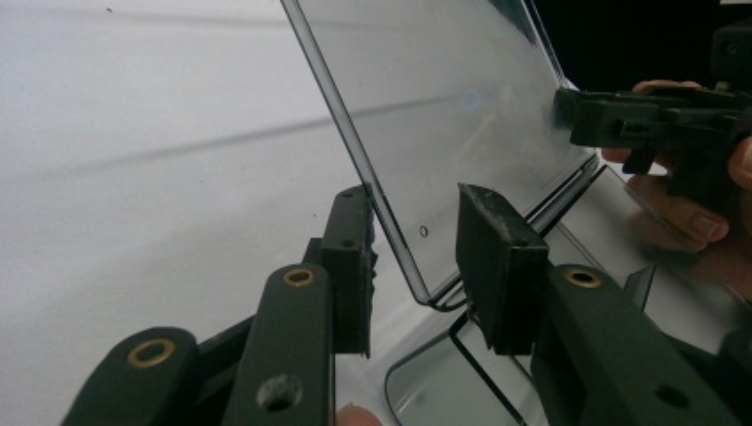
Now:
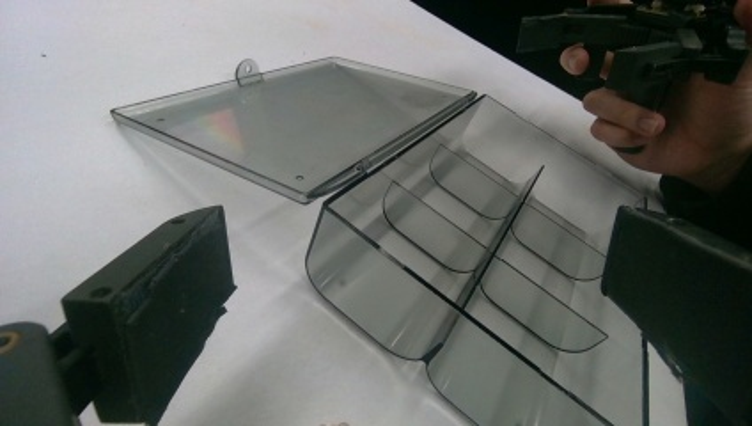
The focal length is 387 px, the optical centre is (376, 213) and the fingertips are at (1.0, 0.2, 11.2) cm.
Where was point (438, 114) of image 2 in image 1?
[562, 187]
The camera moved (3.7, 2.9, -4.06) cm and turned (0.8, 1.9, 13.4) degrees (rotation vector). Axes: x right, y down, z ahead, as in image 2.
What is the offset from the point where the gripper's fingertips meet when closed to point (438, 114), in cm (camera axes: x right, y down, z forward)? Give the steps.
Same point in image 1: (562, 187)
Lens distortion: small
Without the rotation = (562, 187) rotated by (-0.8, -1.9, -13.4) degrees = (536, 153)
Disparity in x = 536 - 438 = 98 px
Pixels from centre = 536 - 376 = 160 px
Depth = (focal length * move right - pixels from centre * move ahead) / disparity = (387 * 3.7 - 160 * (-4.06)) / 98 = (1431.9 - (-649.6)) / 98 = 2081.5 / 98 = 21.2 cm
Right of the camera = (x - centre x) * depth / focal length = (438 - 376) * 21.2 / 387 = 3.4 cm
Down from the camera = (y - centre y) * depth / focal length = (114 - 213) * 21.2 / 387 = -5.4 cm
From the fingertips = (right, down, depth) - fingertips = (3.4, -5.4, 21.2) - (1.0, 0.2, 11.2) = (2.4, -5.6, 10.0) cm
Between the fingers? no
